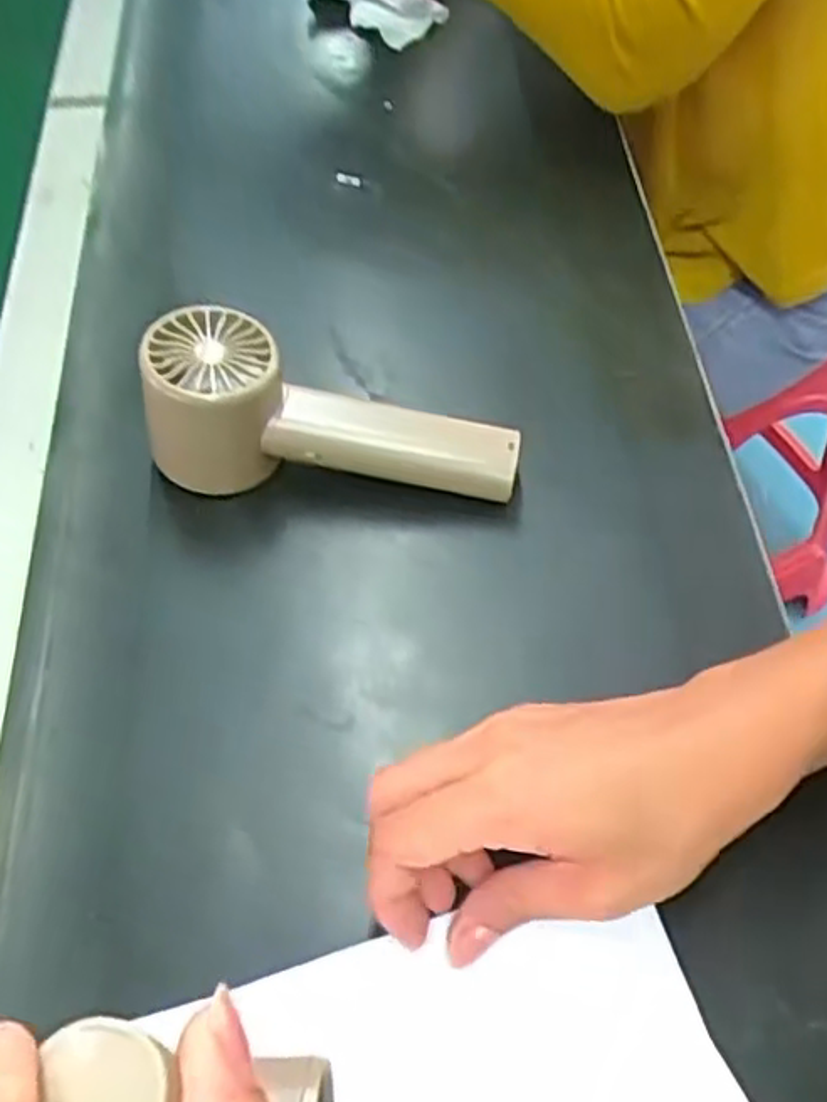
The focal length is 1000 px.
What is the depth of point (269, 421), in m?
0.406
